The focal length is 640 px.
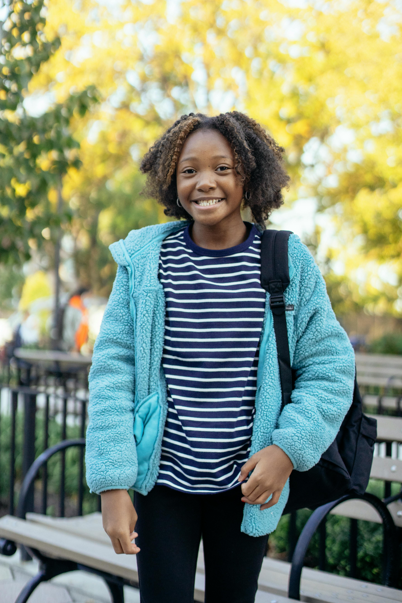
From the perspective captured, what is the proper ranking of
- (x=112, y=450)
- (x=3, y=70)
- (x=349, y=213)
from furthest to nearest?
1. (x=349, y=213)
2. (x=3, y=70)
3. (x=112, y=450)

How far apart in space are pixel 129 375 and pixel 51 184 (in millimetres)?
3726

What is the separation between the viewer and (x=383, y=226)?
11283mm

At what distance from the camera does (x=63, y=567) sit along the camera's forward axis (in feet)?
8.58

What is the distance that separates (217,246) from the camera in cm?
175

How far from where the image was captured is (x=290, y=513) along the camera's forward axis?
237 cm

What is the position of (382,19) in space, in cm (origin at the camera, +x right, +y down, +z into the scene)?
(253, -393, 887)

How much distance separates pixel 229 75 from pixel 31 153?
634 centimetres

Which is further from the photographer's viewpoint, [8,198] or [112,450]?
[8,198]

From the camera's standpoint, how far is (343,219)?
15735 mm

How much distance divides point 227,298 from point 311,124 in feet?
31.7

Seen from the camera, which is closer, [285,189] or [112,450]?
[112,450]

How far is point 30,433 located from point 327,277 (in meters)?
8.89

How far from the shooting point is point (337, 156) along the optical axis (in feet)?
42.2

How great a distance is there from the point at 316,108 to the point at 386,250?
3.16 meters

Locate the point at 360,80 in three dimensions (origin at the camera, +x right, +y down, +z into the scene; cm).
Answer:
(250, -348, 1001)

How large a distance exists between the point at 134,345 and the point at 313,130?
1027 centimetres

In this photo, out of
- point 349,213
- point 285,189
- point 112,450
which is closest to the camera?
point 112,450

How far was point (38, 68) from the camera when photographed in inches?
190

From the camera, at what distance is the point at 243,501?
155 cm

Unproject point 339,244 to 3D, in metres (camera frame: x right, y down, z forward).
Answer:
(4.07, -1.68, 18.93)

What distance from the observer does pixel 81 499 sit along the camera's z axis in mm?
3507

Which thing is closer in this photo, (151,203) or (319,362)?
(319,362)
